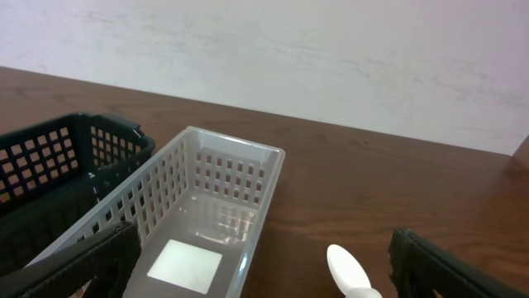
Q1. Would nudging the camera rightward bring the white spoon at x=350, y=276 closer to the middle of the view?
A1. Yes.

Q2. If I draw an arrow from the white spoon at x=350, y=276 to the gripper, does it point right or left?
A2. Left.

